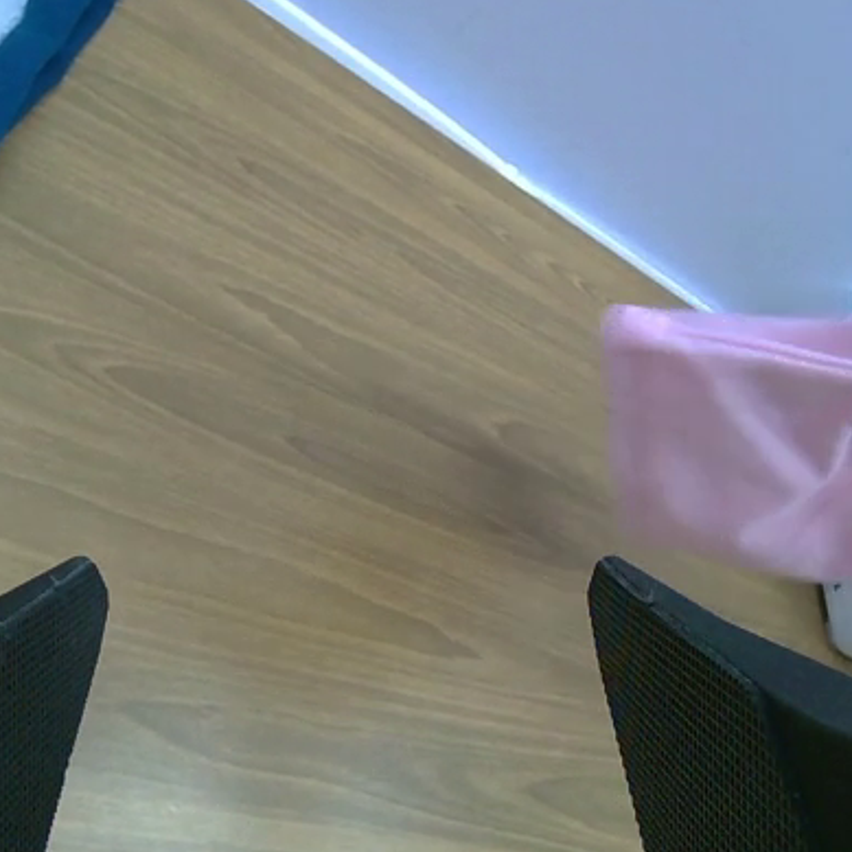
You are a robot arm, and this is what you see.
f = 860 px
Question: If the gripper were to line up with the pink cloth at [754, 406], would it shift left or right?
Answer: Right.

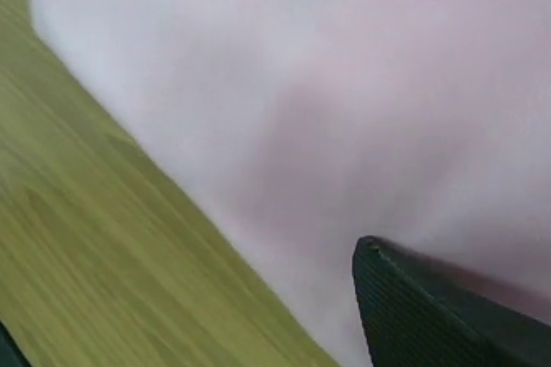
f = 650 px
Question: If the gripper were to line up with the pink cloth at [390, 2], would it shift left or right?
Answer: Right.

